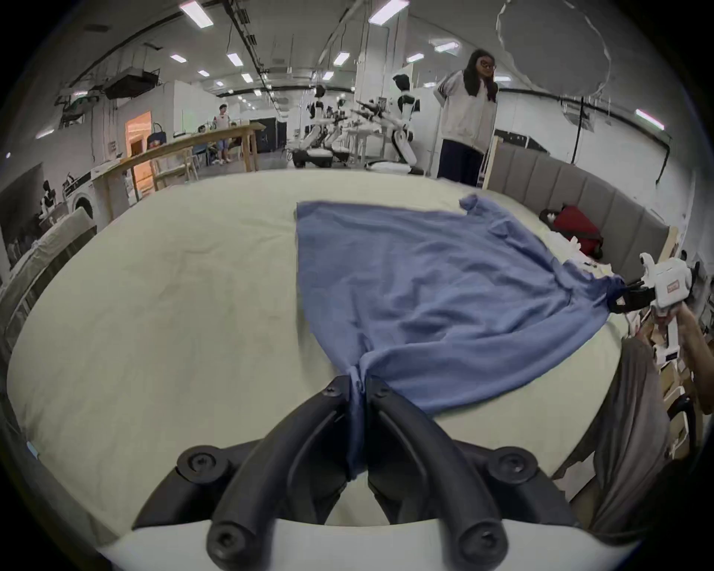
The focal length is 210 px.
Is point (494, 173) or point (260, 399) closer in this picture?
point (260, 399)

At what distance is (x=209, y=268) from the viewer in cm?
21.9

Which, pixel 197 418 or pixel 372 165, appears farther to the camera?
pixel 372 165

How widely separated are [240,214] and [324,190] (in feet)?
0.808

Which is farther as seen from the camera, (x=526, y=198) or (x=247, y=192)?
(x=526, y=198)

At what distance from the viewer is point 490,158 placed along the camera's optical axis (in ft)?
3.334

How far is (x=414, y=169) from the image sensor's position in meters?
2.309

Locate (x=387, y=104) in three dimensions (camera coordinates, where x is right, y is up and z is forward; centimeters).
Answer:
(32.5, 195.4, 170.1)

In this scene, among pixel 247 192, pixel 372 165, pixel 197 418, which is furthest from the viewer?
pixel 372 165

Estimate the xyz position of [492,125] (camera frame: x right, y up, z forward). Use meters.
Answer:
(1.036, 1.228, 1.081)

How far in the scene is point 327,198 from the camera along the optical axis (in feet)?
1.530

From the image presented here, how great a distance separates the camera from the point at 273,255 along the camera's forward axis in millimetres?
258

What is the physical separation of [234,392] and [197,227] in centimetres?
31.7

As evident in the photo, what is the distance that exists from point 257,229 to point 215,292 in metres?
0.153

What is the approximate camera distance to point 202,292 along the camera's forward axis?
0.623 feet

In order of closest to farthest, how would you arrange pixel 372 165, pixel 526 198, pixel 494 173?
pixel 526 198 → pixel 494 173 → pixel 372 165

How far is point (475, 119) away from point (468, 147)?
24.3 cm

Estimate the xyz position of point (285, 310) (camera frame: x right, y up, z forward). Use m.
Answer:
(-0.069, -0.023, 0.194)

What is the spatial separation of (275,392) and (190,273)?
187mm

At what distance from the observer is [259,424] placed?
4.48 inches

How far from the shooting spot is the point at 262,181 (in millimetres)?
552

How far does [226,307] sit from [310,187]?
1.490 ft

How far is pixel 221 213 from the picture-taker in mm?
349
